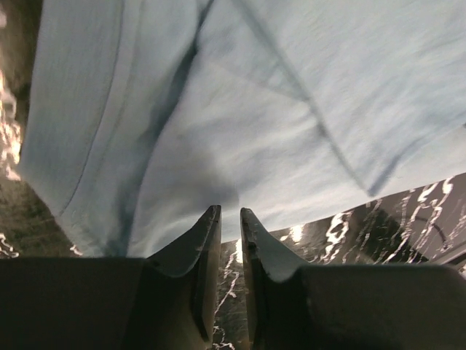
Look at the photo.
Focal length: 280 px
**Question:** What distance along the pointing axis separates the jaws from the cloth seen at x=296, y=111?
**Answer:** 1.6 inches

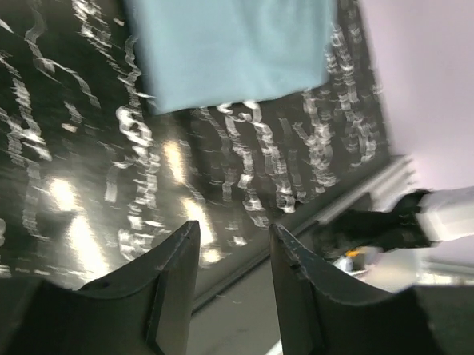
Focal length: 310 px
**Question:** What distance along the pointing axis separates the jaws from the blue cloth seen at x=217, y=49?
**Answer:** 10.1 inches

